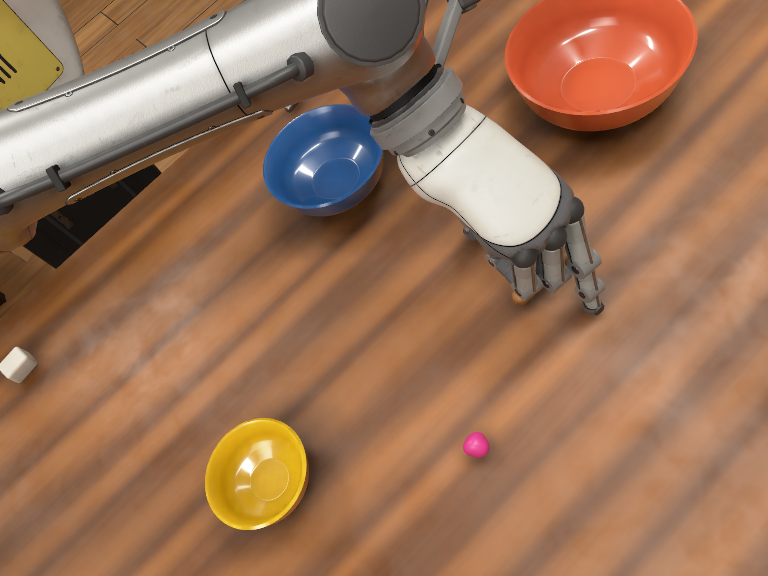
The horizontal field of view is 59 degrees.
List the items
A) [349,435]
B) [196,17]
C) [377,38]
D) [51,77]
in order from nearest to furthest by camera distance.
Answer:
[377,38] < [349,435] < [51,77] < [196,17]

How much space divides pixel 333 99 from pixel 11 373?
401 millimetres

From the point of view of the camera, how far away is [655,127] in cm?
56.6

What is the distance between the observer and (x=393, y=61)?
322 mm

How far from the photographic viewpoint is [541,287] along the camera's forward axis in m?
0.476

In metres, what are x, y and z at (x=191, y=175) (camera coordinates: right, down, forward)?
(-0.198, -0.116, 0.695)

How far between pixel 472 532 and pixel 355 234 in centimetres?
27.1

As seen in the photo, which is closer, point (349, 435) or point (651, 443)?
point (651, 443)

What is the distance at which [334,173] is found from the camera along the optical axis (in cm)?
63.2

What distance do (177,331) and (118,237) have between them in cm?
14.3

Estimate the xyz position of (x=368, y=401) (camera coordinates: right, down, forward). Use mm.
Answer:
(-12, 88, 526)

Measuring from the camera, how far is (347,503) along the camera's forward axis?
49.4cm

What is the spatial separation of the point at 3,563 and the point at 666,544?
507 millimetres

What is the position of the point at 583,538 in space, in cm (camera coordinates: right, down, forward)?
(13.0, 16.3, 44.0)

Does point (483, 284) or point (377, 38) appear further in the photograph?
point (483, 284)

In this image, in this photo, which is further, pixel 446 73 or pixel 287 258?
pixel 287 258

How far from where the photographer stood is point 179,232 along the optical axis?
26.11 inches

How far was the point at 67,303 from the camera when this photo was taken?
662 mm

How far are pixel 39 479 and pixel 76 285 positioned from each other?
19.0 centimetres

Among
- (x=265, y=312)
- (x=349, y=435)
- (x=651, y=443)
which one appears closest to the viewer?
(x=651, y=443)

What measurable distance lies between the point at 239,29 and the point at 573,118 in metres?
0.310

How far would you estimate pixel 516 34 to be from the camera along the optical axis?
0.585m

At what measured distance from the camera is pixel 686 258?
506 millimetres
